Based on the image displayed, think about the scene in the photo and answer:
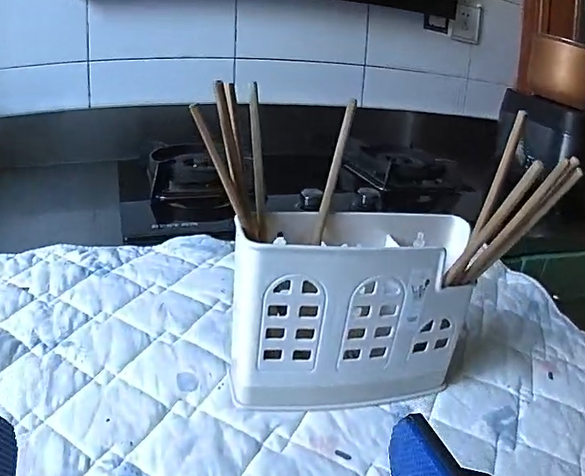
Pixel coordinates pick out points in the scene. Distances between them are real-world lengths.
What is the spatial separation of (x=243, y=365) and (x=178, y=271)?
0.238 meters

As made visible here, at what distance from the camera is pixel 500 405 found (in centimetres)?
42.1

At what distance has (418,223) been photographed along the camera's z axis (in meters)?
0.428

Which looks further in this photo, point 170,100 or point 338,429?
point 170,100

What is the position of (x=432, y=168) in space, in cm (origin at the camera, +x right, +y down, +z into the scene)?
(29.9, -14.9, 105.3)

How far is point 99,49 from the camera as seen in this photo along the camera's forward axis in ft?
3.329

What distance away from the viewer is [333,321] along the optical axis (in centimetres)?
37.0

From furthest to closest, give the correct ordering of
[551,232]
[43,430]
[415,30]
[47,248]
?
[415,30]
[551,232]
[47,248]
[43,430]

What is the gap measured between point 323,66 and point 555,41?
1.843 ft

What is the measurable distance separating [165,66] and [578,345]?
3.180 ft

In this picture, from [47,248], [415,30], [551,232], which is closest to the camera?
[47,248]

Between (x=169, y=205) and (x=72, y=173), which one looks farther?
(x=72, y=173)

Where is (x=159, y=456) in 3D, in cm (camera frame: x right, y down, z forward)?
(-9.1, 15.6, 33.3)

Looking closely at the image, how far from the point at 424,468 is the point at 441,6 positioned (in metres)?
1.288

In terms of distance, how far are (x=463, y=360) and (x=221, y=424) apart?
255mm

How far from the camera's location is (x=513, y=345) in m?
0.513

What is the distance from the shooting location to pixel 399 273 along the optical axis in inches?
14.37

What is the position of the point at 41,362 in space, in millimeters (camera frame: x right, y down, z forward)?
(-222, 110, 408)

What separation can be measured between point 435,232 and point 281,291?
0.524ft

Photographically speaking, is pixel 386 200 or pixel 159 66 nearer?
pixel 386 200

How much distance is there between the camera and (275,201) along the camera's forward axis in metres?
0.912

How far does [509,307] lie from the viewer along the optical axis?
1.929 ft

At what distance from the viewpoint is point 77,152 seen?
1060 millimetres
